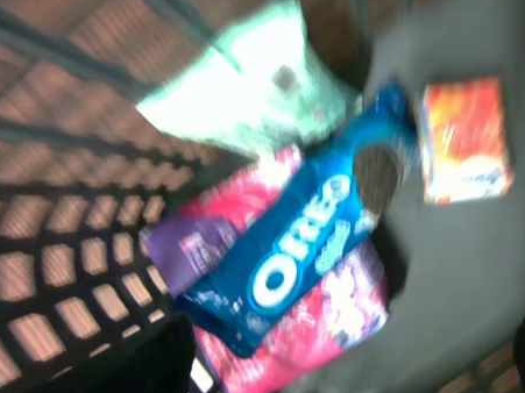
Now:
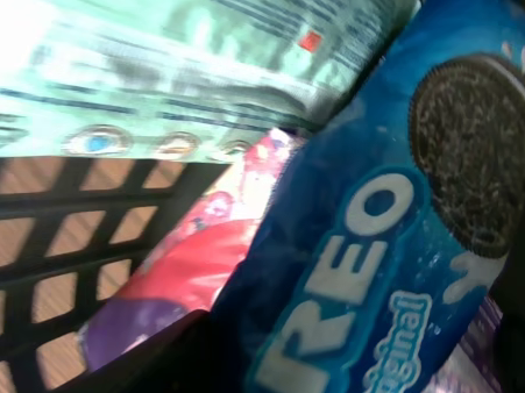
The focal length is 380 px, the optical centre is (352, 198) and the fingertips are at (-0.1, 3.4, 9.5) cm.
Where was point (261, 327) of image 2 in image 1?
[280, 225]
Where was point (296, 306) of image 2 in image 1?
[298, 218]
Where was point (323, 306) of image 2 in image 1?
[309, 220]
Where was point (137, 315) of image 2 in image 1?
[197, 222]
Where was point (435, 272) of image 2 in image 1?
[354, 216]
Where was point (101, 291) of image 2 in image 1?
[146, 214]
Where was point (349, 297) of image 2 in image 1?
[322, 220]
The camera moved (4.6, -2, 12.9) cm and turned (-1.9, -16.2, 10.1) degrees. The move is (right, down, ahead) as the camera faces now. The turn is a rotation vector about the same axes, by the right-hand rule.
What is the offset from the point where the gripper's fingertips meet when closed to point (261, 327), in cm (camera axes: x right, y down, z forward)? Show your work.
Match in image 1: (280, 225)
Lens distortion: small
Corrected for the turn = (280, 225) rotated by (1.9, 16.2, -10.1) degrees = (393, 215)
Parallax in x = 393 - 261 = 132 px
Pixels from centre = 393 - 352 = 41 px
Depth = (focal length * move right - pixels from centre * move ahead) / parallax = (380 * 4.6 - 41 * 12.9) / 132 = (1748 - 528.9) / 132 = 1219.1 / 132 = 9.2 cm
Right of the camera = (x - centre x) * depth / focal length = (261 - 352) * 9.2 / 380 = -2.2 cm
Down from the camera = (y - centre y) * depth / focal length = (327 - 198) * 9.2 / 380 = 3.1 cm
Offset = (right, down, depth) - fingertips = (-2.2, 3.1, 9.2) - (-0.1, 3.4, 9.5) = (-2.1, -0.3, -0.3) cm
Between the fingers? maybe
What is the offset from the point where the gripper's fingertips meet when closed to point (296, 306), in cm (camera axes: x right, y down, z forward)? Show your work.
Match in image 1: (298, 218)
Lens distortion: small
Corrected for the turn = (298, 218) rotated by (1.9, 16.2, -10.1) degrees = (409, 205)
Parallax in x = 409 - 296 = 113 px
Pixels from centre = 409 - 352 = 57 px
Depth = (focal length * move right - pixels from centre * move ahead) / parallax = (380 * 4.6 - 57 * 12.9) / 113 = (1748 - 735.3) / 113 = 1012.7 / 113 = 9.0 cm
Right of the camera = (x - centre x) * depth / focal length = (296 - 352) * 9.0 / 380 = -1.3 cm
Down from the camera = (y - centre y) * depth / focal length = (306 - 198) * 9.0 / 380 = 2.6 cm
Offset = (right, down, depth) - fingertips = (-1.3, 2.6, 9.0) - (-0.1, 3.4, 9.5) = (-1.2, -0.8, -0.5) cm
Between the fingers? yes
